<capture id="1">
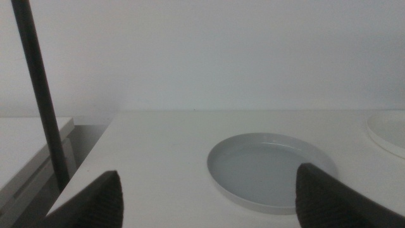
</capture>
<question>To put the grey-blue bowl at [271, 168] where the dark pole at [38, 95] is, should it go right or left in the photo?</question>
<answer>left</answer>
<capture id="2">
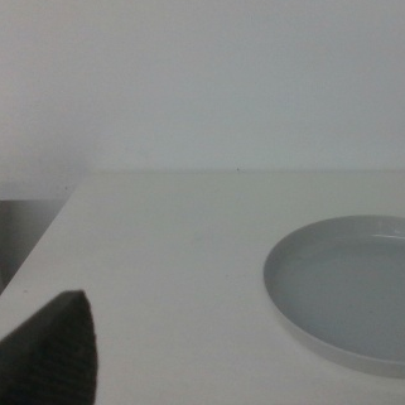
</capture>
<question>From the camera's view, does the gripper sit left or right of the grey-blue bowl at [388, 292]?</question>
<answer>left</answer>
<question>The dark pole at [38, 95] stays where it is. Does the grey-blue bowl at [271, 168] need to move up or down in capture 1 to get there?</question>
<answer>up</answer>
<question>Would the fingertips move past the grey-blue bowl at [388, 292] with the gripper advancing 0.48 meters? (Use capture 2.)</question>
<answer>Yes.</answer>
